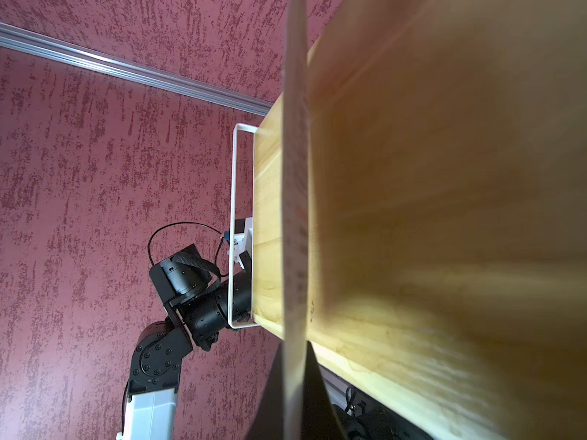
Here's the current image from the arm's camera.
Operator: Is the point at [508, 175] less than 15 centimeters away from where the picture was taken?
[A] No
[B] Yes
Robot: B
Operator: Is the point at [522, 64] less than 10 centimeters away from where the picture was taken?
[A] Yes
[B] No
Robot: A
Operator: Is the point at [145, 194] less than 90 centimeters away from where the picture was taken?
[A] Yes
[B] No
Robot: A
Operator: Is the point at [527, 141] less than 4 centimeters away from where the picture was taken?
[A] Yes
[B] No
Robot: B
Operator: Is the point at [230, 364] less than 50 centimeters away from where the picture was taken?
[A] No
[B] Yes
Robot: A
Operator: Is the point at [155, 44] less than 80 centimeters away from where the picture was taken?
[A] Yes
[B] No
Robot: A
